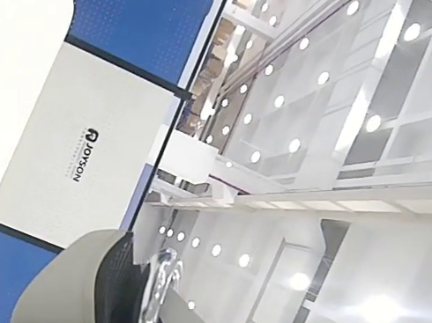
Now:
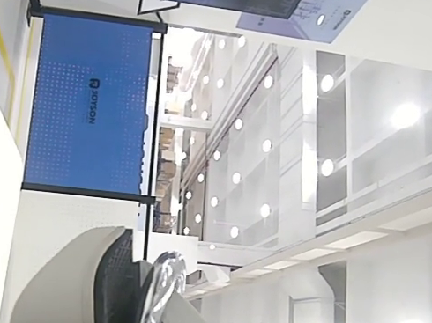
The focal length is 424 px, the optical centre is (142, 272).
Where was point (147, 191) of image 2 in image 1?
[186, 85]
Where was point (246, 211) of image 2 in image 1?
[275, 139]
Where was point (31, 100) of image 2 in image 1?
out of view
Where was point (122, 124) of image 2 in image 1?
[185, 1]
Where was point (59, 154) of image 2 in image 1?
[108, 12]
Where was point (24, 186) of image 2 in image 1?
[66, 39]
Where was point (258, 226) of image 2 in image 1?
[281, 159]
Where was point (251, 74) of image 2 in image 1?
out of view
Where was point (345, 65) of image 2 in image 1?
out of view
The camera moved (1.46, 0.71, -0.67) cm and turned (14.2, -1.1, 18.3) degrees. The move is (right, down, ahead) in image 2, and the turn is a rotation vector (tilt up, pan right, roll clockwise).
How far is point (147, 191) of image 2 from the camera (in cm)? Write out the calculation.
Same point in image 1: (186, 85)
Lens distortion: small
Corrected for the turn = (186, 85) rotated by (-14.2, 1.1, -18.3) degrees = (150, 193)
Parallax in x = 150 - 147 = 3 px, too small to triangulate
Depth by eye: about 331.9 cm
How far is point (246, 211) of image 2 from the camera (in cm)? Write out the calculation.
Same point in image 1: (275, 139)
Lens distortion: small
Corrected for the turn = (275, 139) rotated by (-14.2, 1.1, -18.3) degrees = (246, 212)
Parallax in y = 212 - 211 = 1 px, too small to triangulate
Depth by eye: about 782.5 cm
